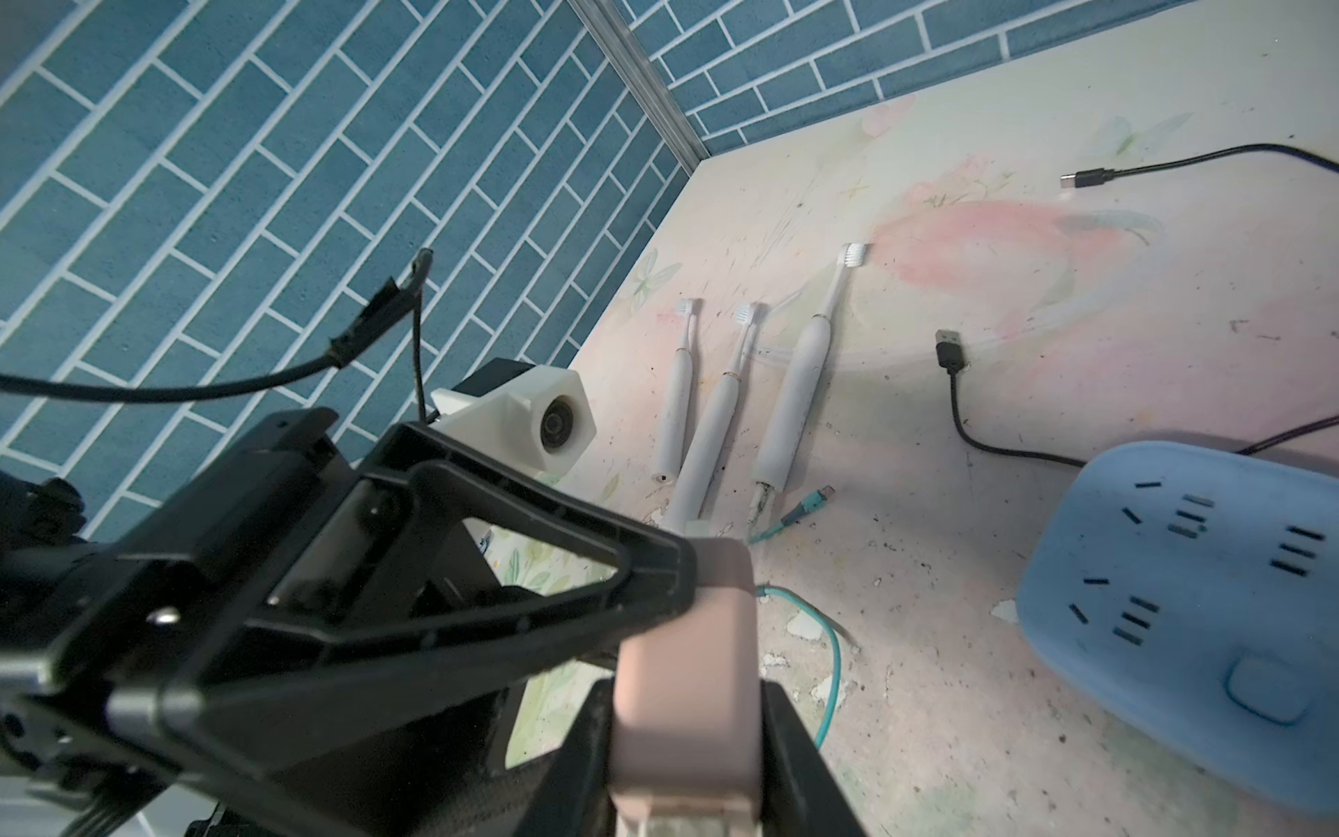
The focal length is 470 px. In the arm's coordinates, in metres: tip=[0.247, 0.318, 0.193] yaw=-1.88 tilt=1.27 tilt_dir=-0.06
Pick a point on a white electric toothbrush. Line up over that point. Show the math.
White electric toothbrush: at (671, 423)
Going straight down, the gripper lands at: (678, 702)
Gap right in the picture ≈ -0.137 m
Gap up in the picture ≈ 0.267 m
Picture right, in the arm's axes = (cos(yaw), sin(yaw)) = (cos(-1.88), sin(-1.88)) = (-0.304, -0.953)
Picture up, in the arm's axes = (-sin(yaw), cos(yaw)) = (0.953, -0.304)
Move = gap right × picture right + gap up × picture up = -0.137 × (-0.304, -0.953) + 0.267 × (0.953, -0.304) = (0.296, 0.049) m
New position = tip + move = (0.247, 0.318) + (0.296, 0.049) = (0.543, 0.367) m
Distance to move = √(0.296² + 0.049²) = 0.300 m
Lined up before the move (within 0.02 m)? 0.300 ≥ 0.02, so no
